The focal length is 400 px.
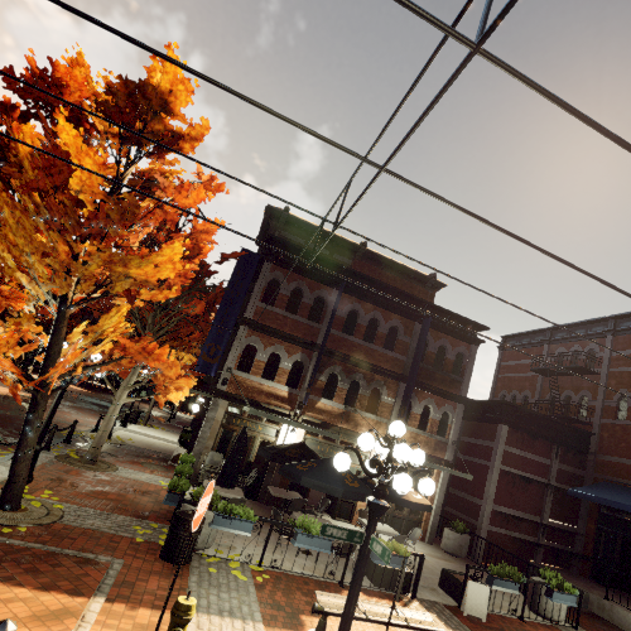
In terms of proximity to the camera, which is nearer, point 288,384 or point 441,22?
point 441,22

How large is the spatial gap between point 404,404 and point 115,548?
36.4ft

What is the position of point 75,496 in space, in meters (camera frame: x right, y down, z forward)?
(-5.85, 4.49, 10.28)

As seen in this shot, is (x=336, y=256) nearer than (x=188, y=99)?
No

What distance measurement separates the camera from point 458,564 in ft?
45.7

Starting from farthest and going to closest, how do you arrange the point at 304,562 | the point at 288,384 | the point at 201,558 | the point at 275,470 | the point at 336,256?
the point at 336,256 → the point at 288,384 → the point at 275,470 → the point at 304,562 → the point at 201,558

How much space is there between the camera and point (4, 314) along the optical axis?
2182 inches

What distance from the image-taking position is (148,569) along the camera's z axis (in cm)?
745

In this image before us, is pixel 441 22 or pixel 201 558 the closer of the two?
pixel 441 22

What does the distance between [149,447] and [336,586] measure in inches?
534

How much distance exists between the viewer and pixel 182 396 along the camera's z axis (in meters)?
14.4

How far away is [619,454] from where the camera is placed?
53.0 feet

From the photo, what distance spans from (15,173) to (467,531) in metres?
18.4

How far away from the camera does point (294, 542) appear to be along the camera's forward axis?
28.9 feet

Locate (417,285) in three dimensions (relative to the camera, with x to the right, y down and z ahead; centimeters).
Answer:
(666, -184, 2573)

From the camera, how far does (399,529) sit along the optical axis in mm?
16046

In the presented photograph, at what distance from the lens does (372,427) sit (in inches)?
583

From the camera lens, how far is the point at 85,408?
28233mm

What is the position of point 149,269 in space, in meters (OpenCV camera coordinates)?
(-3.51, -0.95, 9.10)

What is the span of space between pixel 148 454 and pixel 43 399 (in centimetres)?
1021

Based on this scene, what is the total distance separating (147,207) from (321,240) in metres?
15.8

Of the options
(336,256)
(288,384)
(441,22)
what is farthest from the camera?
(336,256)

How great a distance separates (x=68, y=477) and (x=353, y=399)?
32.2 feet
